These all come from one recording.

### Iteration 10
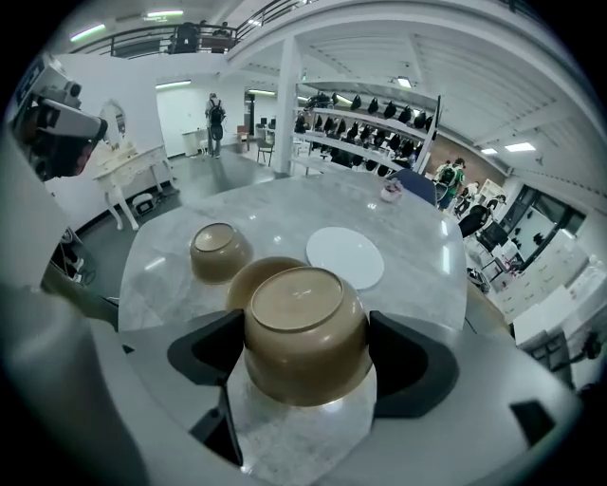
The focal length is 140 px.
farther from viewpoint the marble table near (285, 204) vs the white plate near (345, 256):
The marble table
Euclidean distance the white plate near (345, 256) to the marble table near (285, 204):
8.8 in
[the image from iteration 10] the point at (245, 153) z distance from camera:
146.0 in

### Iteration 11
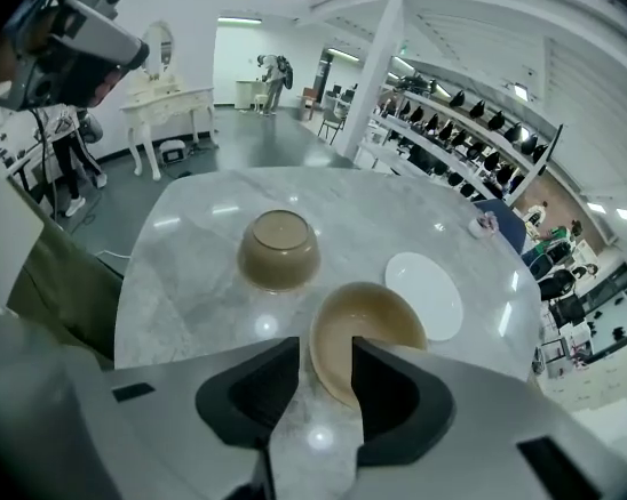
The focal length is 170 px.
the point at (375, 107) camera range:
73.0 in
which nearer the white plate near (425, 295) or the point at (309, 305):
The point at (309, 305)
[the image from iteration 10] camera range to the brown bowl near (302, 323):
2.7 in
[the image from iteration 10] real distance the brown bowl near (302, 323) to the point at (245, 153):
191.7 in
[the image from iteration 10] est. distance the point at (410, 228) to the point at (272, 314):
19.2 in
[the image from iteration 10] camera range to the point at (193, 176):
89.8 in
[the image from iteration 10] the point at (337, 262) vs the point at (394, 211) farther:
The point at (394, 211)
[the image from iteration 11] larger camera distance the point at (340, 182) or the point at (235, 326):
The point at (340, 182)
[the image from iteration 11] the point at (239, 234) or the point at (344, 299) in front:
The point at (344, 299)
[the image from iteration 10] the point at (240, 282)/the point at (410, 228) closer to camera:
The point at (240, 282)
